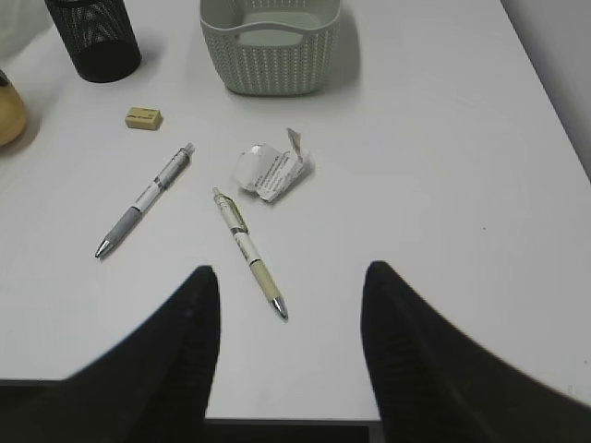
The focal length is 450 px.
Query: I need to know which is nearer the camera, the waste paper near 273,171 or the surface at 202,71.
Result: That's the waste paper near 273,171.
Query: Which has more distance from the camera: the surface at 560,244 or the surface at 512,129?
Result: The more distant is the surface at 512,129.
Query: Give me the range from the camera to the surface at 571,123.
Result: That's 502 millimeters.
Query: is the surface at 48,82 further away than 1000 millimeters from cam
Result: no
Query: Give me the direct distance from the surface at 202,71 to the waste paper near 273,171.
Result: roughly 201 millimeters
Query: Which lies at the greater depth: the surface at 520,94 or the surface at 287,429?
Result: The surface at 520,94, I'd say.
